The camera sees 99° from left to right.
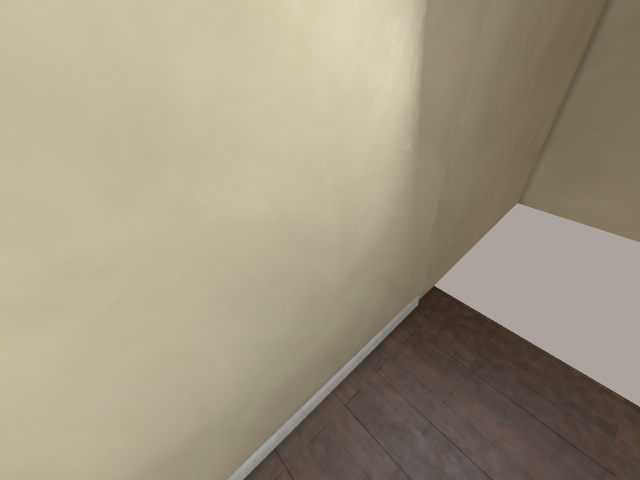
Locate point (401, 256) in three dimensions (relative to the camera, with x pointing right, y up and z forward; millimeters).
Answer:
(350, -71, 1170)

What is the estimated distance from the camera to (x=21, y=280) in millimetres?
360

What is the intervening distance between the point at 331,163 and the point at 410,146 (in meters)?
0.335

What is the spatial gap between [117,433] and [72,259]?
0.432m

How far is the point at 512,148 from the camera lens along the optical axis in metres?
1.549

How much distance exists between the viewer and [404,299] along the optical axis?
1453mm

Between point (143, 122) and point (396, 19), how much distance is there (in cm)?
55.5

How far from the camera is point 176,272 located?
0.503m

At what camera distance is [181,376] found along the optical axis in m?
0.626

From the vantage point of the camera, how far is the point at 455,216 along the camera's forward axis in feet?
4.628

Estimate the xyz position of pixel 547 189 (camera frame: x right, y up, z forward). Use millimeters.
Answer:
(1777, 394, 2127)

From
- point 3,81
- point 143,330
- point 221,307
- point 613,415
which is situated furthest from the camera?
point 613,415

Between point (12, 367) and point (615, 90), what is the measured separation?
276.6 cm

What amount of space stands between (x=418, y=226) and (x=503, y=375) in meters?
0.835

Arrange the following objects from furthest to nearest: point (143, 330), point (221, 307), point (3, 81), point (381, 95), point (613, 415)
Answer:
point (613, 415) → point (381, 95) → point (221, 307) → point (143, 330) → point (3, 81)

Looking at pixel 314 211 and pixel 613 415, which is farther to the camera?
pixel 613 415

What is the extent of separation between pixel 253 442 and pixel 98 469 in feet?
1.812

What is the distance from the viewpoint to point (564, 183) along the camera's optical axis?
2029mm

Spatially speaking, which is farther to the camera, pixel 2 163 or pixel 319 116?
pixel 319 116

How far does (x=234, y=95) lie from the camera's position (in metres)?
0.435

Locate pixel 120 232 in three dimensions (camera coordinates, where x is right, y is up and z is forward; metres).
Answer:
(-0.302, 0.011, 0.412)

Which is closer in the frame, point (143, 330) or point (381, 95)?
point (143, 330)

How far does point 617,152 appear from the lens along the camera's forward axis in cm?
174.9
